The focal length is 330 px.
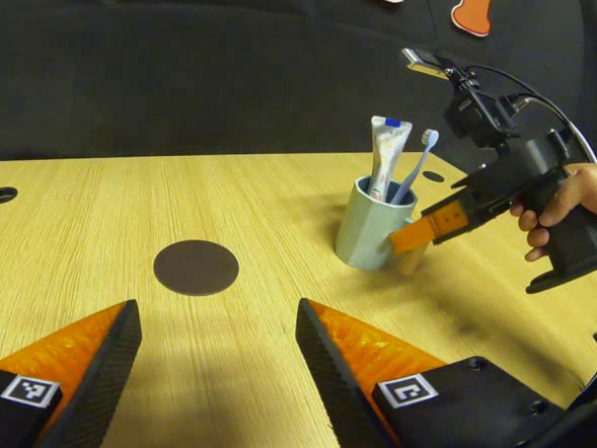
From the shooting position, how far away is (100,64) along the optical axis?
1.303ft

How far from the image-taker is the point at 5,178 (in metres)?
0.39

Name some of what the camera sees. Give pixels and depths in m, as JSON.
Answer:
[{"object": "flat dark brown round coaster", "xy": [196, 268], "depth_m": 0.357}, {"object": "desk", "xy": [300, 237], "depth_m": 0.453}]

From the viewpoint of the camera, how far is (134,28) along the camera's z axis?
1.243 ft

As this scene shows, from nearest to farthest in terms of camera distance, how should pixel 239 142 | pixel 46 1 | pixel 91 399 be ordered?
1. pixel 91 399
2. pixel 46 1
3. pixel 239 142

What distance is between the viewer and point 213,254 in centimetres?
38.1

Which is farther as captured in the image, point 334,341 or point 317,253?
point 317,253

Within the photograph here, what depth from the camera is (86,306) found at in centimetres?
26.9

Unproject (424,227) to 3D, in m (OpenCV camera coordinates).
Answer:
(0.136, 0.009, 0.333)

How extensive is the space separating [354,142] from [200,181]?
401 mm

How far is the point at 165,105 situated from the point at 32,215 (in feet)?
1.04

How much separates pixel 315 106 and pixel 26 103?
57.1 centimetres

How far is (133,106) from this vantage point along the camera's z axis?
1.566ft

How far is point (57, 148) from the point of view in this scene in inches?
18.40

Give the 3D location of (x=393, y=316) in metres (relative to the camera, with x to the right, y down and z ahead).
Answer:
(0.115, 0.124, 0.357)

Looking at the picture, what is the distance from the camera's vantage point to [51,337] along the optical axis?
3.59 inches

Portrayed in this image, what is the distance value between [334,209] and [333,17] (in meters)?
0.41
